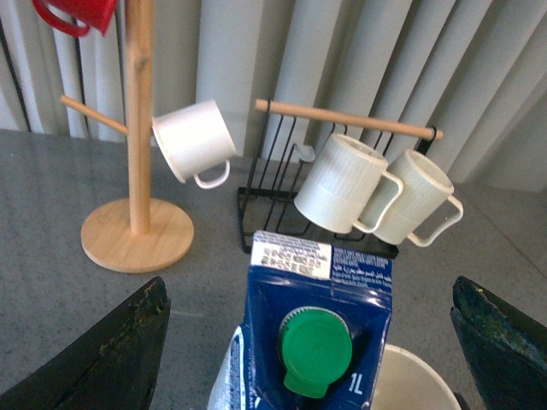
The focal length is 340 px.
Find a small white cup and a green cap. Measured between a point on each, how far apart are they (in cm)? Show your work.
Small white cup: at (195, 141), depth ≈ 33.6 cm
Green cap: at (316, 352), depth ≈ 14.1 cm
Difference across the image ≈ 15.9 cm
Depth difference = 33.6 − 14.1 = 19.5 cm
Distance = √(difference across the image² + depth difference²) = √(15.9² + 19.5²) = 25.2 cm
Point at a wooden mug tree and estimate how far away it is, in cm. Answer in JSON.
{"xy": [138, 231], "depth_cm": 40.3}
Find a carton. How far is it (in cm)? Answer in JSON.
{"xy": [318, 286], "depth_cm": 15.1}
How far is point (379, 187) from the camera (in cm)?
40.8
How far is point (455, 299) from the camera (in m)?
0.10
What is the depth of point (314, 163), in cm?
40.8
